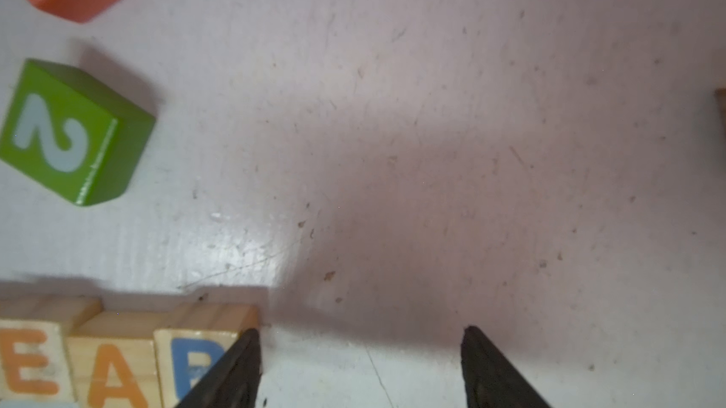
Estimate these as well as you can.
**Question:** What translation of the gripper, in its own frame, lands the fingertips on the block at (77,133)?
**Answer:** left: 3.3in; up: 2.5in; forward: 0.7in

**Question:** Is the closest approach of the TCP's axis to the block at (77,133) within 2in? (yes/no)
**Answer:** no

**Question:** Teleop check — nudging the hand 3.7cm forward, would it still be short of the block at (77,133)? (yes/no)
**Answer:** no

